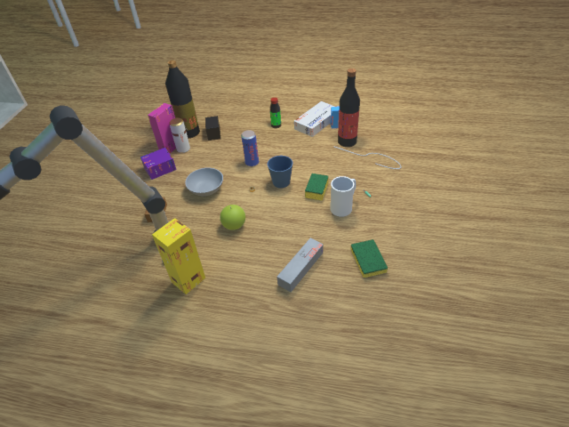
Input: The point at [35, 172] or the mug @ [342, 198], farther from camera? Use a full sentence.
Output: Between the point at [35, 172] and the mug @ [342, 198], the object deeper in the scene is the mug @ [342, 198].
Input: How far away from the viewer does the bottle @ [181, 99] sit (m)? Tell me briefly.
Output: Measured from the camera, the bottle @ [181, 99] is 1.64 m away.
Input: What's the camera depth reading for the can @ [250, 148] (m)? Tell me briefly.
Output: The can @ [250, 148] is at a depth of 1.55 m.
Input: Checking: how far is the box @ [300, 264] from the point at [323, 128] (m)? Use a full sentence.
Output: The straight-line distance between the box @ [300, 264] and the point at [323, 128] is 0.74 m.
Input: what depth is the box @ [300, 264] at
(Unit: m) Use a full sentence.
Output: The distance between the lens and the box @ [300, 264] is 1.23 m.
